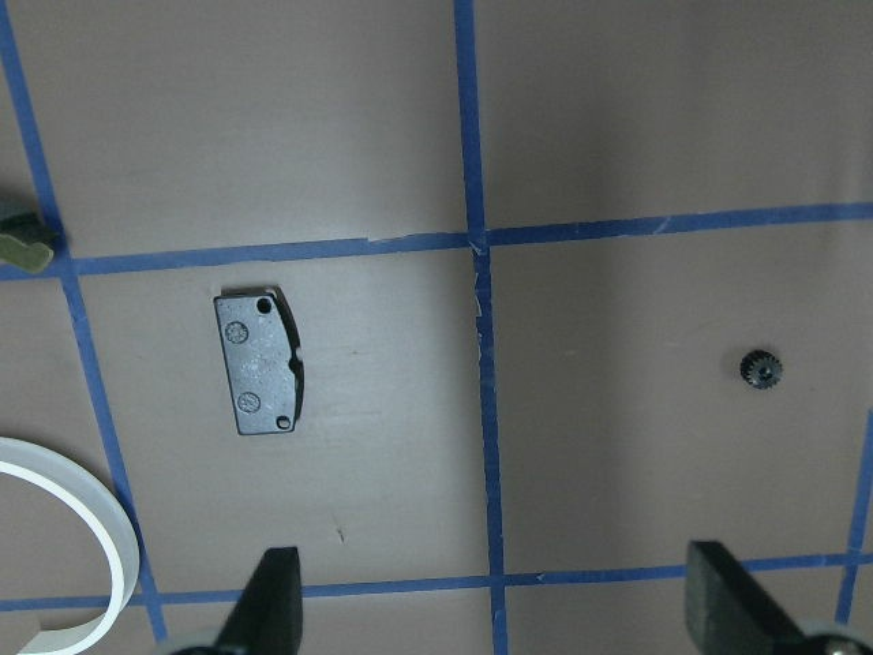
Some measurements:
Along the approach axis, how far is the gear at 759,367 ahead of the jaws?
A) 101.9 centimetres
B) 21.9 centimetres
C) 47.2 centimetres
B)
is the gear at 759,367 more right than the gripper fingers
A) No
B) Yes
B)
